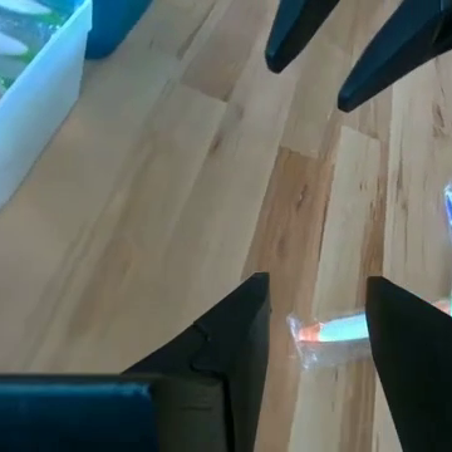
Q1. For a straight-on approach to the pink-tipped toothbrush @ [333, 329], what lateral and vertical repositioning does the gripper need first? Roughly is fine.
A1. right by 1 in, down by 3 in

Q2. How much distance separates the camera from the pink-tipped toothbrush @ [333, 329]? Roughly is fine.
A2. 9 in

